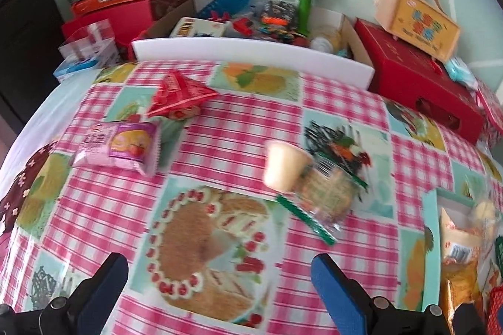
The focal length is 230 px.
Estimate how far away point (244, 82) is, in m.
0.275
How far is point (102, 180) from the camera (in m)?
0.233
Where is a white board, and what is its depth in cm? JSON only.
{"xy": [248, 52], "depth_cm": 30.1}
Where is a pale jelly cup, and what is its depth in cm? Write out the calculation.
Location: (283, 167)
Endpoints: (273, 189), (293, 145)
Size in pixels = √((293 - 273)² + (189 - 145)²) = 48 px
Real size ≈ 4.3 cm
Depth = focal length · real size / size in pixels = 230 · 4.3 / 48 = 20.6 cm
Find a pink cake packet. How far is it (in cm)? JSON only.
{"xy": [119, 147], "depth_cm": 21.0}
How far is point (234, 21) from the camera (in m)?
0.411
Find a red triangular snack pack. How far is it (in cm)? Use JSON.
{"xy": [180, 95], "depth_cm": 21.5}
